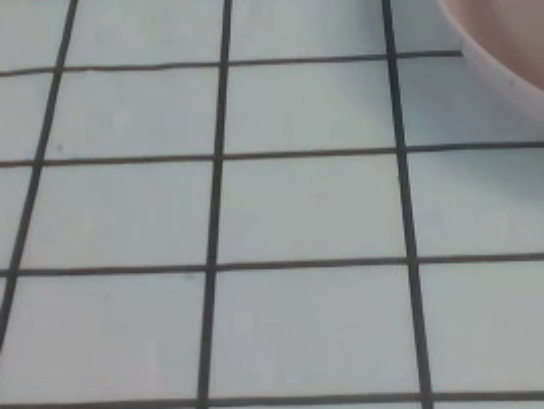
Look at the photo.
**I need to know: is pixel (269, 197) nearer the camera than pixel (350, 15) is? Answer yes or no.**
yes

**How far is the pink plate at (524, 43) to pixel (269, 197) (mm)? Roughly is fine.**
93 mm

**Depth reading at pixel (98, 191) (mm)? Roughly is fine.**
322 mm

**what depth is the pink plate at (524, 43) at
(Unit: mm) Roughly is fine.**
353 mm

**How far away does pixel (231, 167) sit from the point where this was shot (mm)? Roughly is fine.**
326 mm

**Tell me how far into the scene pixel (500, 108) sits, measured from the camera. (Unit: mm) Roughly is fine.**
336 mm

**Compute the depth of pixel (55, 179) in camera coordinates. (Unit: mm) Roughly is fine.**
327 mm

